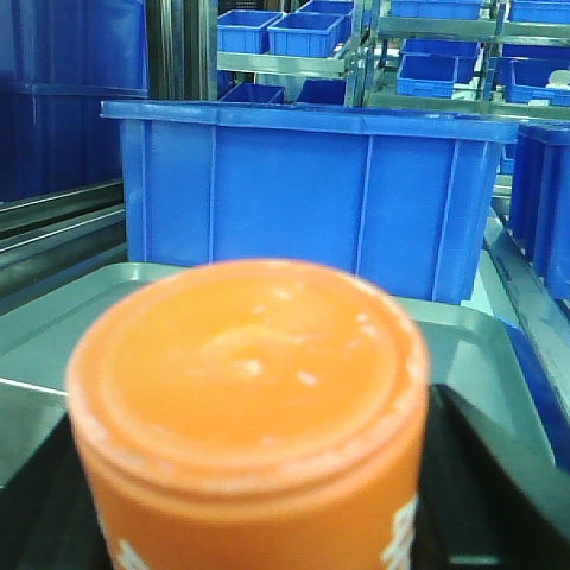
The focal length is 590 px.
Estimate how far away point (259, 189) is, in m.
0.53
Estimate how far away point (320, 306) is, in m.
0.09
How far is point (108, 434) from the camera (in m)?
0.07
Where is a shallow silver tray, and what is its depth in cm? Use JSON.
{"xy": [31, 327], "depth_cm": 43.5}
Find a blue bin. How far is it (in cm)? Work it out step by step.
Position in the image: (303, 196)
Edge pixels: (123, 171), (487, 213)
Span in the image = √((487 − 123)² + (213 − 171)²) = 366 px
Actual span ≈ 32.5 cm
Distance from the camera = focal length × actual span / span in the image = 590 × 32.5 / 366 = 52.4 cm
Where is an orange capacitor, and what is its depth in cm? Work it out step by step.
Position in the image: (249, 405)
Edge pixels: (70, 415), (426, 415)
Span in the image = 426 − 70 = 356 px
Actual span ≈ 4.6 cm
Distance from the camera = focal length × actual span / span in the image = 590 × 4.6 / 356 = 7.6 cm
